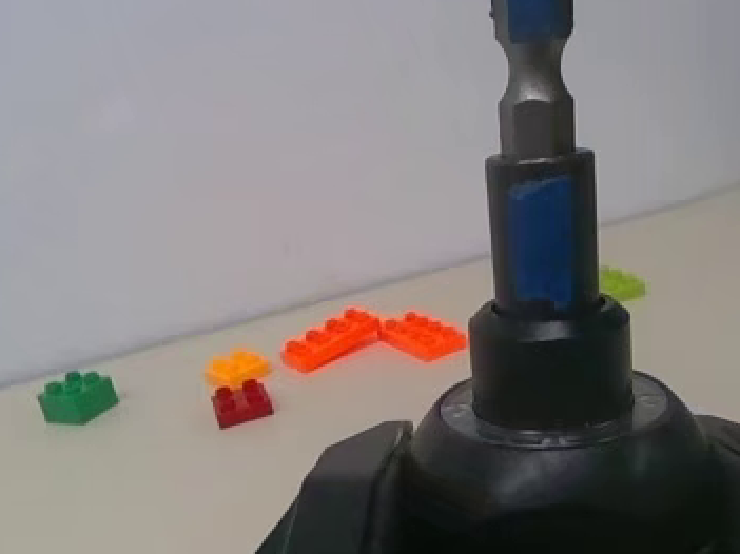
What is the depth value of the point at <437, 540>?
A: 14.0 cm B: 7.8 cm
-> B
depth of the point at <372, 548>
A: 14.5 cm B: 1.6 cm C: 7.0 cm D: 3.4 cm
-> C
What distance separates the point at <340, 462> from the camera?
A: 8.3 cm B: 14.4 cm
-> A
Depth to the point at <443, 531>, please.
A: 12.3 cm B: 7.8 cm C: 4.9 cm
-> B
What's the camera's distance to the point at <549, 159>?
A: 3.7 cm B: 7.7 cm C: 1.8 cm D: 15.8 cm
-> B
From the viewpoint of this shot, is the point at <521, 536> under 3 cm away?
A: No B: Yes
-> A
